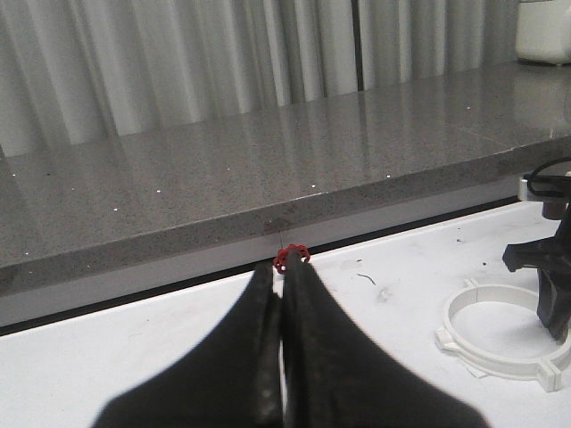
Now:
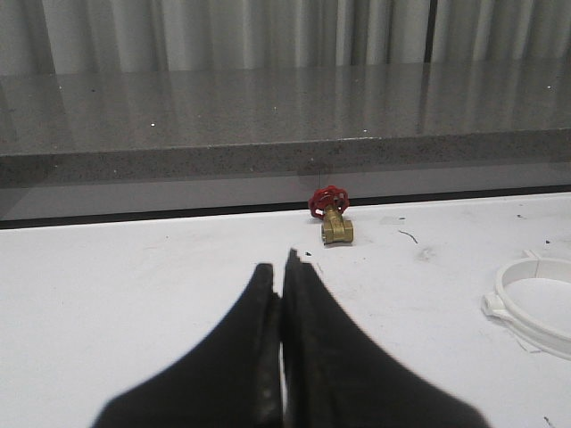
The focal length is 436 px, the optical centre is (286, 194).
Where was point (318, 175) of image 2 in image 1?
[279, 233]
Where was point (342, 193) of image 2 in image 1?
[302, 248]
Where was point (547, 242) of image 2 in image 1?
[484, 264]
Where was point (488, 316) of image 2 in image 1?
[441, 350]
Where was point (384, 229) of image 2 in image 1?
[344, 275]
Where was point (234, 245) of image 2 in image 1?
[212, 317]
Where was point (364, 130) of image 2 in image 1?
[313, 185]
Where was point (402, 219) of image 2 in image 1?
[359, 261]
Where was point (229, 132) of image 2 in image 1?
[190, 207]
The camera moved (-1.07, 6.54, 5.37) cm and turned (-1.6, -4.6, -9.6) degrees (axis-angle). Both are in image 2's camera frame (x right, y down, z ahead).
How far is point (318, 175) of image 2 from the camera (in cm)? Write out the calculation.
In image 1: (279, 233)
Lens distortion: small
With the camera's turn undone = (279, 233) rotated by (1.6, 4.6, 9.6) degrees = (308, 222)
Shift in y = 222 − 175 = 47 px
Pixels from centre = 222 − 194 = 28 px
Depth = (focal length × move down − pixels from centre × move ahead) / shift = (436 × 6.54 − 28 × 5.37) / 47 = (2851.44 − 150.36) / 47 = 2701.08 / 47 = 57.5 cm
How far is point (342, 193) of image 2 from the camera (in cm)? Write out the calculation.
In image 1: (302, 248)
Lens distortion: small
With the camera's turn undone = (302, 248) rotated by (1.6, 4.6, 9.6) degrees = (329, 241)
Shift in y = 241 − 193 = 48 px
Pixels from centre = 241 − 194 = 47 px
Depth = (focal length × move down − pixels from centre × move ahead) / shift = (436 × 6.54 − 47 × 5.37) / 48 = (2851.44 − 252.39) / 48 = 2599.05 / 48 = 54.1 cm
